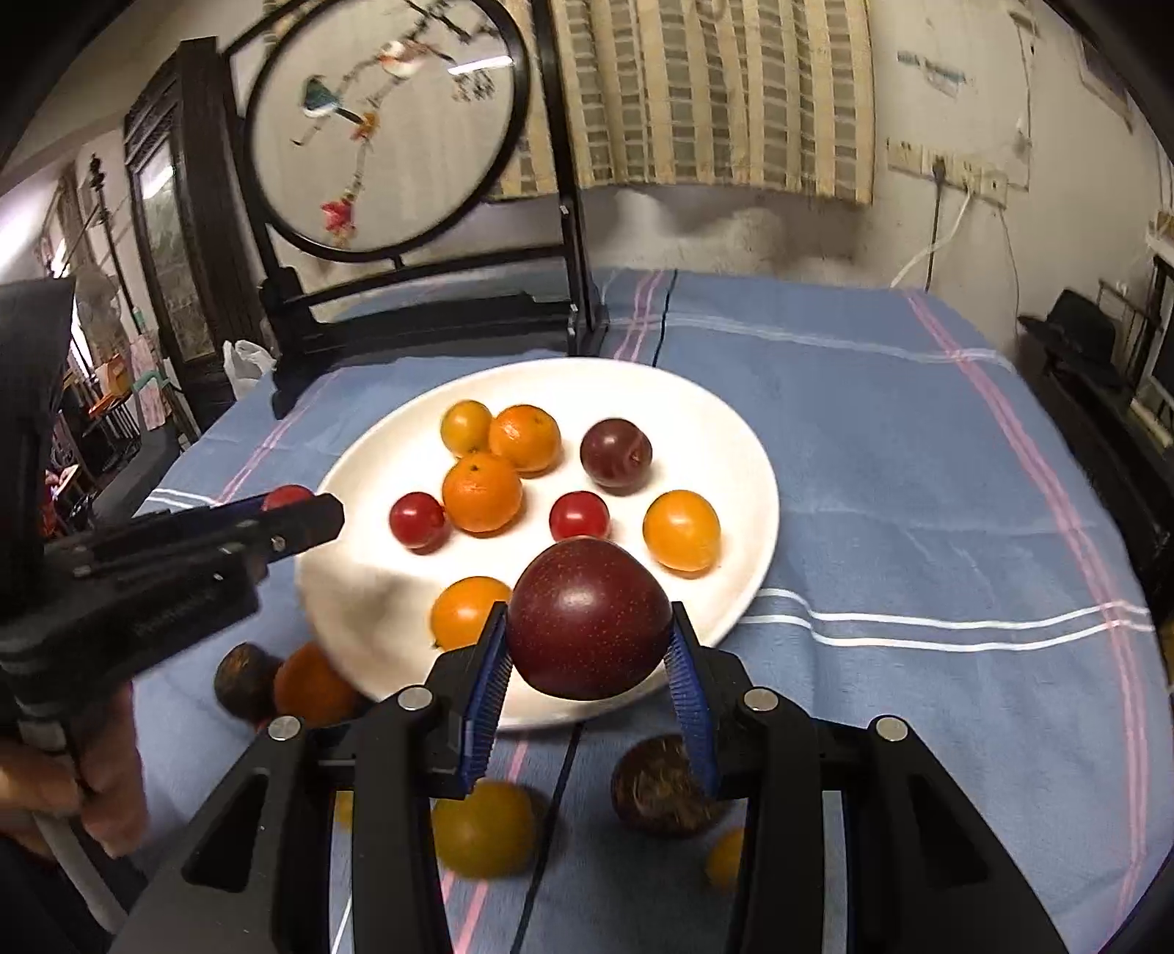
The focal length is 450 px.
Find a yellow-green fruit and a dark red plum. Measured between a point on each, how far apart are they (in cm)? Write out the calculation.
Yellow-green fruit: at (481, 829), depth ~ 11.4 cm
Dark red plum: at (587, 616), depth ~ 9.5 cm
Difference in the image plane ~ 8.8 cm
Depth difference = 11.4 - 9.5 = 1.9 cm
Total distance = sqrt(difference in the image plane**2 + depth difference**2) = sqrt(8.8**2 + 1.9**2) = 9.0 cm
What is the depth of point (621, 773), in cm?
13.8
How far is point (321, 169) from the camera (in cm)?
27.6
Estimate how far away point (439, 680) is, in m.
0.083
